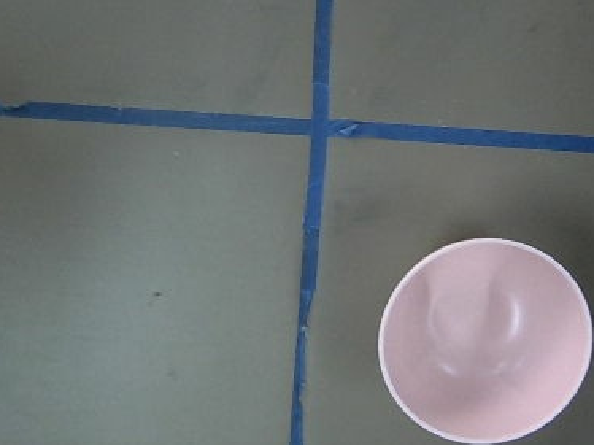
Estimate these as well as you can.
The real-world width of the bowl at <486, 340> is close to 12.0 centimeters.
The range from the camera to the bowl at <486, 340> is 46.4 centimeters.
